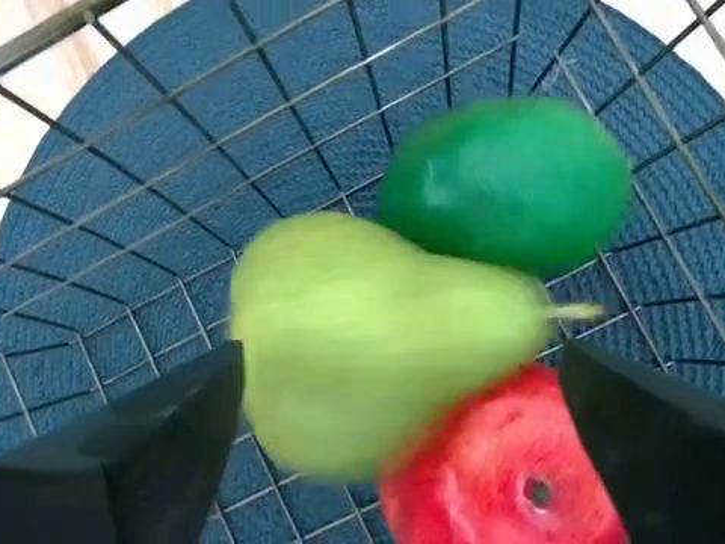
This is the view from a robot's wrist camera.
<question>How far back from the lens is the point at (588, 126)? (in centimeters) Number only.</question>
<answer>14.8</answer>
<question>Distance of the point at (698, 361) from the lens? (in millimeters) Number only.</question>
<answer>197</answer>
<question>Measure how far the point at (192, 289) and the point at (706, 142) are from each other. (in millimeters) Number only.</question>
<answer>231</answer>
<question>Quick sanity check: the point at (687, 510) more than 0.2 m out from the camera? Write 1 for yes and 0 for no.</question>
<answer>0</answer>
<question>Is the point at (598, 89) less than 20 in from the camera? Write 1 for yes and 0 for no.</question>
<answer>1</answer>
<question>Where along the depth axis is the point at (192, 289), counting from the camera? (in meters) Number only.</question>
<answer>0.226</answer>
